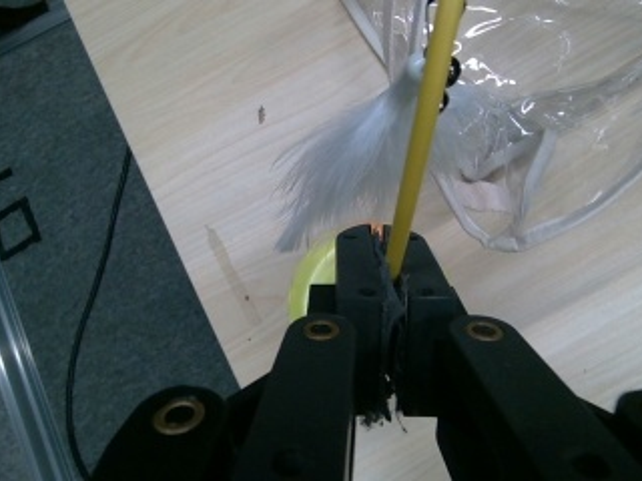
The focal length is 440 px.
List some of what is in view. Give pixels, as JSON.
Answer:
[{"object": "white feather tuft", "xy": [340, 175]}, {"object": "thin yellow wand", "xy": [424, 141]}]

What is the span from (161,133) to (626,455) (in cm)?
39.0

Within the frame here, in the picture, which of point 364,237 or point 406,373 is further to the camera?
point 364,237

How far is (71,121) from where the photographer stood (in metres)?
1.124

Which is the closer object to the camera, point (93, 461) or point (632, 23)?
point (632, 23)

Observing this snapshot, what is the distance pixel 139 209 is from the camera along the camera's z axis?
3.505 ft

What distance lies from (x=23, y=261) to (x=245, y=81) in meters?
0.984

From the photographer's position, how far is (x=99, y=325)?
104.1cm

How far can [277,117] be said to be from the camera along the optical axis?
1.207ft

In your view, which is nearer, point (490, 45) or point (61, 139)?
point (490, 45)

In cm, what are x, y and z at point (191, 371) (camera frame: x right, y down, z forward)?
(-29.3, 29.9, 100.1)

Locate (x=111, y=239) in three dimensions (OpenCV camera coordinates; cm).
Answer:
(-50.3, -0.2, 106.6)

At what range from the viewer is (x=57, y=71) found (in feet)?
3.775

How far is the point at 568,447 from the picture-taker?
1.87 inches

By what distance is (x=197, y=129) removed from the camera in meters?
0.375

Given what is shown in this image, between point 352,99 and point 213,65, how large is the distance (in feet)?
0.413

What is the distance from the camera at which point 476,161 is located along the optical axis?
1.103ft

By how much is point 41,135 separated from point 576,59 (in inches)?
47.72
